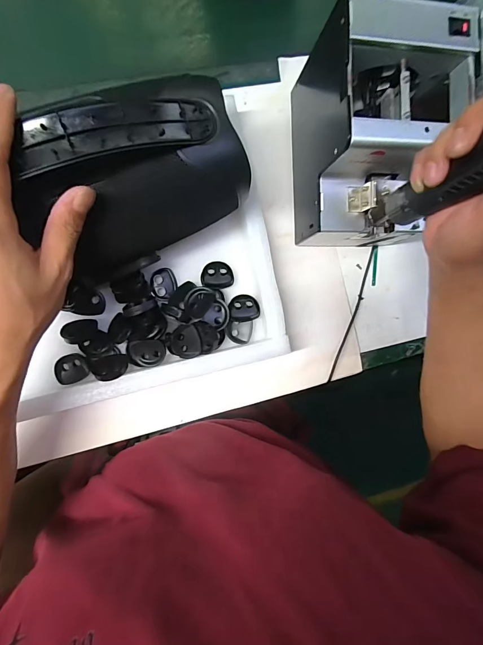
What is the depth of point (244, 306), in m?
0.377
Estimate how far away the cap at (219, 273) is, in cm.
37.9
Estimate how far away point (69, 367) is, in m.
0.350
